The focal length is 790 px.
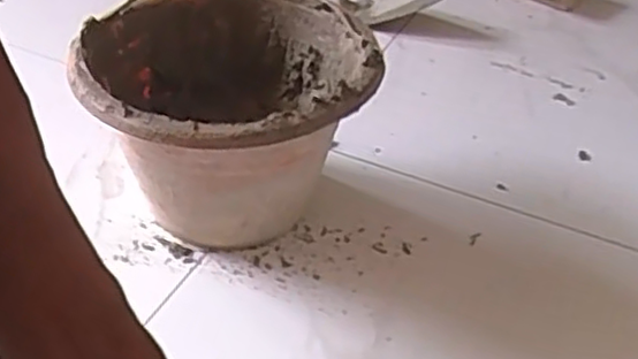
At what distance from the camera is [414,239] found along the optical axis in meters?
0.731

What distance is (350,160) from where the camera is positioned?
2.707 ft

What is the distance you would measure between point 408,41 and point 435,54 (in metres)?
0.040

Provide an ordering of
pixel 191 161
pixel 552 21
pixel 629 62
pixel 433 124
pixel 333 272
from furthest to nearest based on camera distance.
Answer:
pixel 552 21, pixel 629 62, pixel 433 124, pixel 333 272, pixel 191 161

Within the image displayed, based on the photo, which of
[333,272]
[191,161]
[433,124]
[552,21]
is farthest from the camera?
[552,21]

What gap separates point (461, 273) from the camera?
0.706 m

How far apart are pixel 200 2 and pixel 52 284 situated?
49.1cm

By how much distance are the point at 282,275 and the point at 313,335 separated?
7.0 cm

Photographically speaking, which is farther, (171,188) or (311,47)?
(311,47)

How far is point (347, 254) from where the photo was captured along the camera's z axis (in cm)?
70.8

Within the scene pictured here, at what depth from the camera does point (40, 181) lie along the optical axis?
332mm

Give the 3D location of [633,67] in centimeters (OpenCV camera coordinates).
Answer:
(37.7, -13.9, 99.7)

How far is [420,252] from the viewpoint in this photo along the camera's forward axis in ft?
2.373

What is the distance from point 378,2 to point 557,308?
1.733ft

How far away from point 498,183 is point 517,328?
0.186 metres

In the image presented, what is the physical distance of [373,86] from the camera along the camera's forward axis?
0.626 m

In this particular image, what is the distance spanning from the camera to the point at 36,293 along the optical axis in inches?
12.03

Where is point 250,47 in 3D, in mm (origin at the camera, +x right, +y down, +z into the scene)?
(-67, -129, 760)

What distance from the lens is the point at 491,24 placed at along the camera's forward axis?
1.093 metres

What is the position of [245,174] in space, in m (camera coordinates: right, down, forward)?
(-0.059, -0.004, 0.623)

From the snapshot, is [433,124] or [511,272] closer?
[511,272]

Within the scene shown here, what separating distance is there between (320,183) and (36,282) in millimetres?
484

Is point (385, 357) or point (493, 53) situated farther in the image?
point (493, 53)
